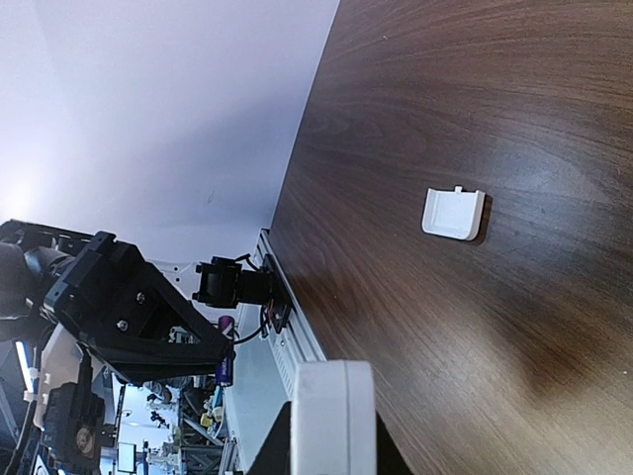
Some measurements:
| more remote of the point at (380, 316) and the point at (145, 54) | The point at (145, 54) |
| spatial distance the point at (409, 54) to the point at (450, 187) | 185 mm |
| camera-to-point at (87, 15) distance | 494 mm |
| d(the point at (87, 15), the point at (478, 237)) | 828 mm |
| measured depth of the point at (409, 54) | 336 mm |
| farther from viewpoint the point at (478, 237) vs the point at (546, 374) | The point at (478, 237) |
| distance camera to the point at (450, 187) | 257 mm |
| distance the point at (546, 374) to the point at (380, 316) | 180 mm |
